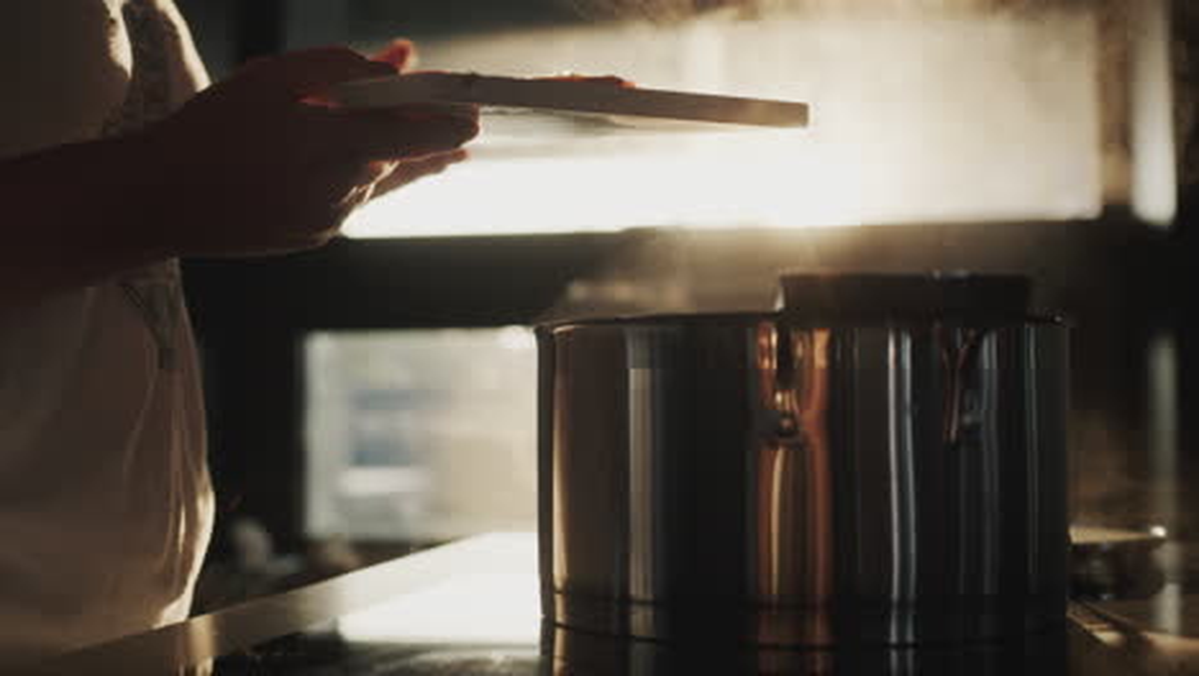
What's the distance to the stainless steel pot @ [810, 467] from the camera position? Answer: 1.069 m
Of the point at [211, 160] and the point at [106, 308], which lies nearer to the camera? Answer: the point at [211, 160]
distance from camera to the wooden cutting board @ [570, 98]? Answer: 1.167 m
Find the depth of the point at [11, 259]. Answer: 1.236 m
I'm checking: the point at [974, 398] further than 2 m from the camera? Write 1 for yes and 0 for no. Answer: 0
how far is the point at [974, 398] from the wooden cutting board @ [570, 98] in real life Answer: 0.263 m
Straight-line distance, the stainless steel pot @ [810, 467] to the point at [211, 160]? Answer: 0.384 m
